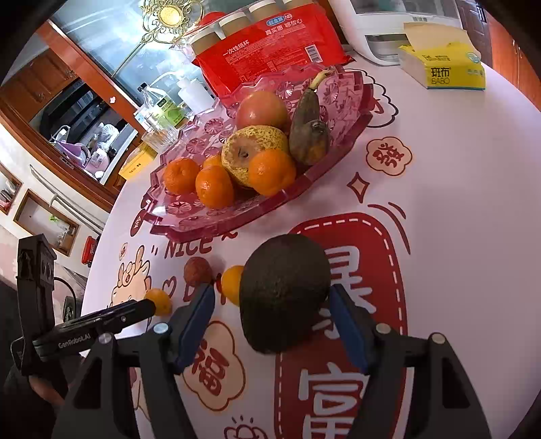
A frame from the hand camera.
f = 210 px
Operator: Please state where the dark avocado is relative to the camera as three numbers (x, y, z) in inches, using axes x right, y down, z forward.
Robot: 0.3, 0.9, 4.1
